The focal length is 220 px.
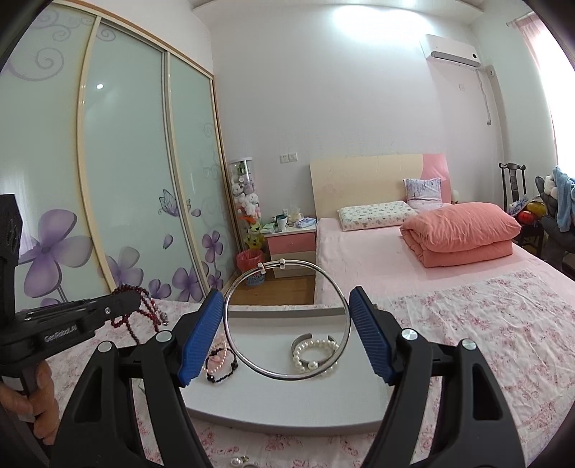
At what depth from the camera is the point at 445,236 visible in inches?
35.32

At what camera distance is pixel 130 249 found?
1004mm

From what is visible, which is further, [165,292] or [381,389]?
[165,292]

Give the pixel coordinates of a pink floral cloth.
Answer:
(485,324)

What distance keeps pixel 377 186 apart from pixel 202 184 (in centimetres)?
162.9

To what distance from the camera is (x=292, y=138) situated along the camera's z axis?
2.079m

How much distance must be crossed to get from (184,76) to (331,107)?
1447 mm

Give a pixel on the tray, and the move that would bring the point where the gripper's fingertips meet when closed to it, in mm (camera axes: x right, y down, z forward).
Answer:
[280,407], offset (-9, 171, 77)

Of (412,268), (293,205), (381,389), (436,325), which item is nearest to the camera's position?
(381,389)

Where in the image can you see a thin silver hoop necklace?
(288, 374)

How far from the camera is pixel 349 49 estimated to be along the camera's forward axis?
66.35 inches

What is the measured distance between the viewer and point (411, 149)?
75.25 inches

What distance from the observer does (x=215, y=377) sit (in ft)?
0.848

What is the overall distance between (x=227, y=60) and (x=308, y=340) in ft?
8.998

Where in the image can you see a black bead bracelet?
(221,374)

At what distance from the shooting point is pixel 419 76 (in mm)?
1635

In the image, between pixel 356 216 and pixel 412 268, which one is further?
pixel 356 216

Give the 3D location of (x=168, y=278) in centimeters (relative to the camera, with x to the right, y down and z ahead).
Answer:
(-78.1, 29.3, 128.7)

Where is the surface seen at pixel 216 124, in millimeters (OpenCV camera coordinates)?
(-752, -1153, 2068)

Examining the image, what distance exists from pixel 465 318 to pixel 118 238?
1.362 meters

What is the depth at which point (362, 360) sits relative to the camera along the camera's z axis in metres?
0.256

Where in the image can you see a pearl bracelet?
(316,355)
